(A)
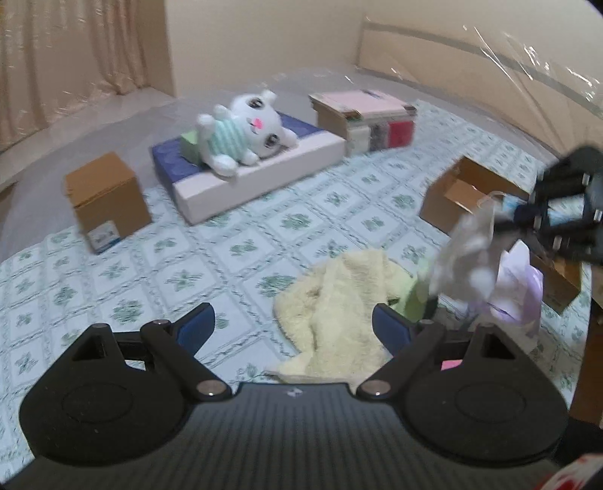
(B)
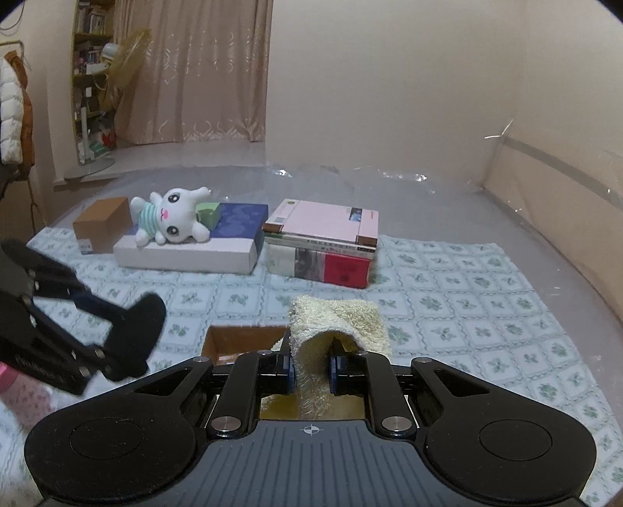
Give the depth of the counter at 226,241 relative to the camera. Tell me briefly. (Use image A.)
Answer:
Estimated at 42.5 cm.
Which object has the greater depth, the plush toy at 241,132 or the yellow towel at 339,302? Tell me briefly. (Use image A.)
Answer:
Probably the plush toy.
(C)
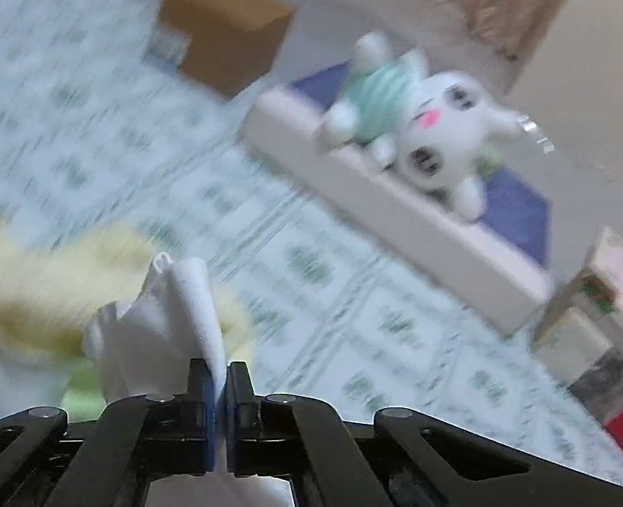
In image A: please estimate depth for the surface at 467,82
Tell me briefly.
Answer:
110.3 cm from the camera.
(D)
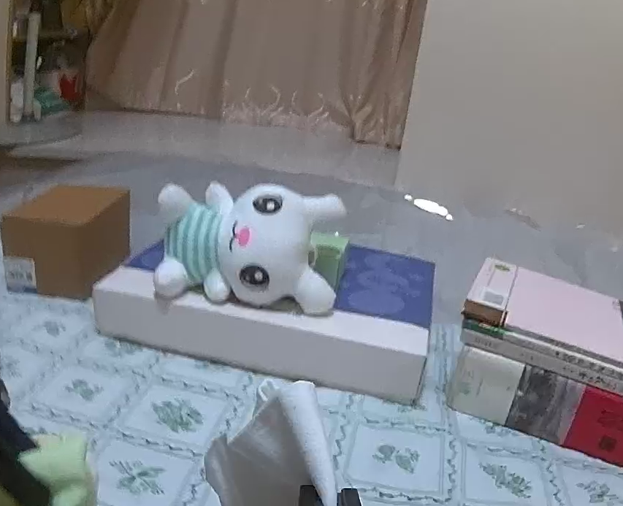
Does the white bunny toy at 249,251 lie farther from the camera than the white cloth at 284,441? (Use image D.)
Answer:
yes
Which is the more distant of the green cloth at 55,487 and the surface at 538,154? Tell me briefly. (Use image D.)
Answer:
The surface at 538,154, I'd say.
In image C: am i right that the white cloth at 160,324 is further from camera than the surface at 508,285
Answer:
no
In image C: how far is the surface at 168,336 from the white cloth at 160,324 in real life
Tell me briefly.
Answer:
About 0.5 cm.
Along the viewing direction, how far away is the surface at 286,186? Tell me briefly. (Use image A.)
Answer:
That's 52.5 cm.
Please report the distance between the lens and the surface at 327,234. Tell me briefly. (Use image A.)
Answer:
That's 43.6 cm.
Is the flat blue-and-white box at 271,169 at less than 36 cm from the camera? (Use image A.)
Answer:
no
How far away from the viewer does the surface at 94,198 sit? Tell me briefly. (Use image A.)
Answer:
It's about 35.1 cm away.
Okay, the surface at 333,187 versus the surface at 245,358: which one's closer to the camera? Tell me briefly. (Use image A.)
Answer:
It's the surface at 245,358.
